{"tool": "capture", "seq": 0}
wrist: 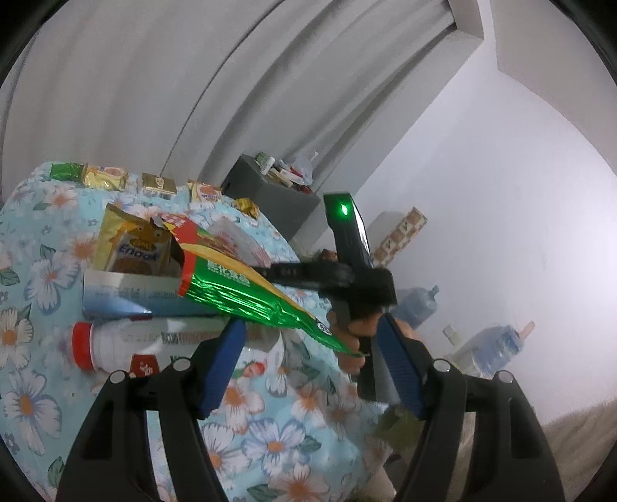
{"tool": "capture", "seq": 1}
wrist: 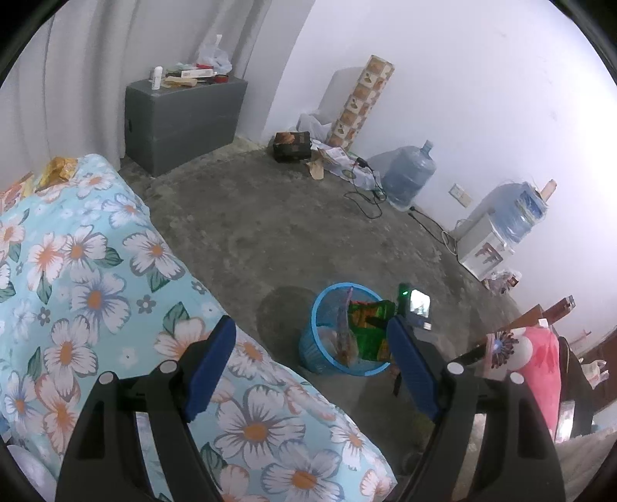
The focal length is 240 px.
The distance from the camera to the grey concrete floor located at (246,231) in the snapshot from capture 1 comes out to 892 mm.
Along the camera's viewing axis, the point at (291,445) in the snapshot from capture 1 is 143 mm out.
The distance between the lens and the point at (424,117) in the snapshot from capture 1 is 1180 mm.
